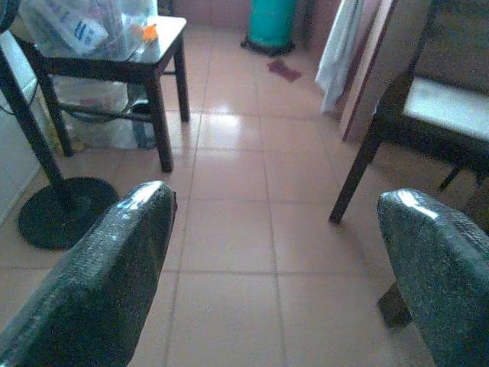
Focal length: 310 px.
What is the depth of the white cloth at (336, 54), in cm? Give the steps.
Real span ≈ 11.5 cm
Endpoints: (324, 51), (351, 58)
Span in the image = √((351 − 324)² + (58 − 51)²) = 28 px
Depth = focal length × real span ÷ span in the image = 310 × 11.5 ÷ 28 = 127.3 cm
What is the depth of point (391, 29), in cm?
103.1
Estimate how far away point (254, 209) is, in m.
1.024
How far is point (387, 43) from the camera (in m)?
1.061
